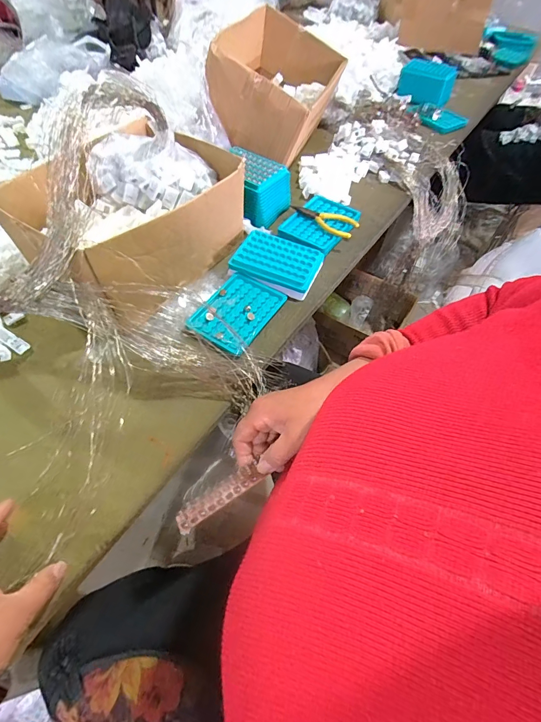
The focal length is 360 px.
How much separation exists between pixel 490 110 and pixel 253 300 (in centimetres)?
114.6

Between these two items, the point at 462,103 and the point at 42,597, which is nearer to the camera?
the point at 42,597

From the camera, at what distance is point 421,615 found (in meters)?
0.16

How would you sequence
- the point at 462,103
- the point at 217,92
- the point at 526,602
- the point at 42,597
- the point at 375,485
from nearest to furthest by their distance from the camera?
1. the point at 526,602
2. the point at 375,485
3. the point at 42,597
4. the point at 217,92
5. the point at 462,103

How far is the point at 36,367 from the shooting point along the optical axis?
47.9 cm

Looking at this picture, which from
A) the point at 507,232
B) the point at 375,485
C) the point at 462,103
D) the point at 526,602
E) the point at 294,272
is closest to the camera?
the point at 526,602

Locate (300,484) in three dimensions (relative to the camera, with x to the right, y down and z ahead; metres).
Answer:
(0.021, 0.086, 0.247)

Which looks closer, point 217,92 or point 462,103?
point 217,92

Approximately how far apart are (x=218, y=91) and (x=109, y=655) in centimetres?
85.6

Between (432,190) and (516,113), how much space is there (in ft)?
2.52

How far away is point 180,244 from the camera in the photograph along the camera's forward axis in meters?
0.48

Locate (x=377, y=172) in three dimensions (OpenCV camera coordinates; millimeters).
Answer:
(227, -400, 756)

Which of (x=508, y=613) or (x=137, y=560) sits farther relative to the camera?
(x=137, y=560)

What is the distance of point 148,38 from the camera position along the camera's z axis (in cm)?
108.6

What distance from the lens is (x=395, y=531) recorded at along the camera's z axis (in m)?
0.18

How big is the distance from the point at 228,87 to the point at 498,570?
2.498 feet

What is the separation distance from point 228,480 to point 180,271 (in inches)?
11.97

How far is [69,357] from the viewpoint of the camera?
19.17 inches

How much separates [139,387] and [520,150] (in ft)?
4.54

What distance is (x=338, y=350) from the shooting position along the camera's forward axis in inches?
50.50

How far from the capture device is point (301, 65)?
795 mm

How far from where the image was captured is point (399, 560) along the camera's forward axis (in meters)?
0.17

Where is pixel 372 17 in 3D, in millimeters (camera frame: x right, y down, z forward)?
(381, -1276, 1323)
